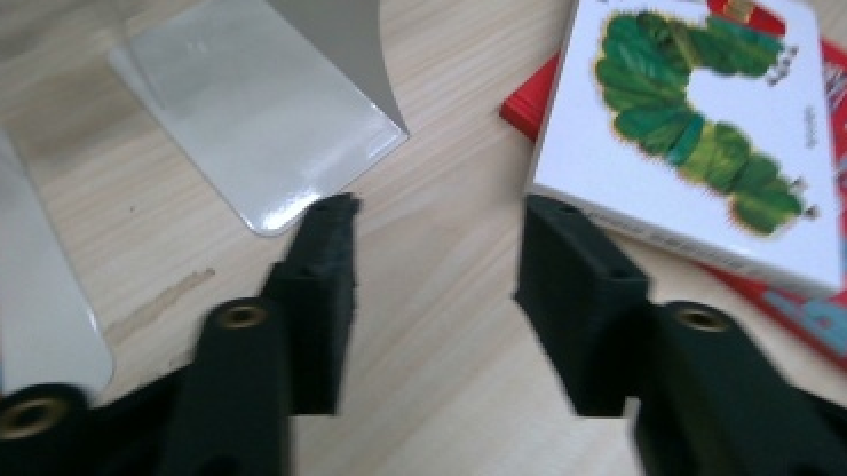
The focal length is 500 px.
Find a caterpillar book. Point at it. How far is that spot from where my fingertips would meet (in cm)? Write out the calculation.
Where the fingertips would meet: at (438, 234), depth ≈ 11.4 cm
Caterpillar book: at (701, 110), depth ≈ 23.0 cm
Ahead = object depth - fingertip depth = 23.0 - 11.4 = 11.6 cm
Right of the fingertips ≈ 13.3 cm
Down from the fingertips ≈ -5.0 cm
Distance = √(ahead² + right² + down²) = √(11.6² + 13.3² + (-5.0)²) = 18.3 cm
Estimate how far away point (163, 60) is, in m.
0.25
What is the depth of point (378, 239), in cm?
21.6
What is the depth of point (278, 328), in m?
0.07
